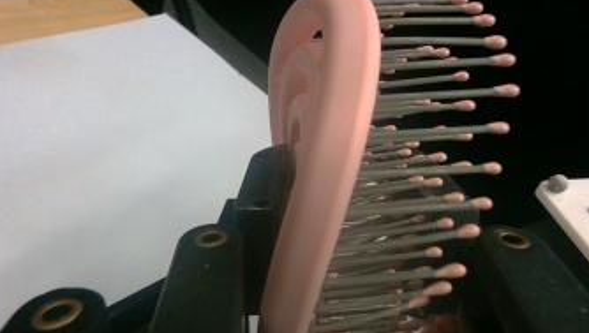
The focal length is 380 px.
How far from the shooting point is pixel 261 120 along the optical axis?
42.2 cm

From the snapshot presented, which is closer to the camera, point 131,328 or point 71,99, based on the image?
point 131,328

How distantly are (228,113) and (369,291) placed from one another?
34.9 centimetres

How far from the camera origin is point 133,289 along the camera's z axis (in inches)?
9.96

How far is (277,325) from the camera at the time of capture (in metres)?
0.07

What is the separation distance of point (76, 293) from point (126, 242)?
0.23m

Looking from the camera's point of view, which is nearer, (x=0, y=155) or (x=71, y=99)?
(x=0, y=155)

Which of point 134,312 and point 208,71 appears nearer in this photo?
point 134,312

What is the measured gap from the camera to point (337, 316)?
84 millimetres

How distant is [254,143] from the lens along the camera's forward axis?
15.59 inches

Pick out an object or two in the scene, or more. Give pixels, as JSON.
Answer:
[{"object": "bristles", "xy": [436, 131]}]

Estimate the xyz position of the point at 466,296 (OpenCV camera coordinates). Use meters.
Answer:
(0.035, 0.027, 0.077)

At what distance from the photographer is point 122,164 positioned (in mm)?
312

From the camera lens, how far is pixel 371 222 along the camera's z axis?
3.13 inches

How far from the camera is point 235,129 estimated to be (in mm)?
397

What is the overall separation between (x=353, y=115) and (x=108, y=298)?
0.24 meters

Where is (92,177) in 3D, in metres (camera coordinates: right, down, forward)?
(-0.154, 0.008, 0.294)

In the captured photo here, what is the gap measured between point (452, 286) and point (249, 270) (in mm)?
42
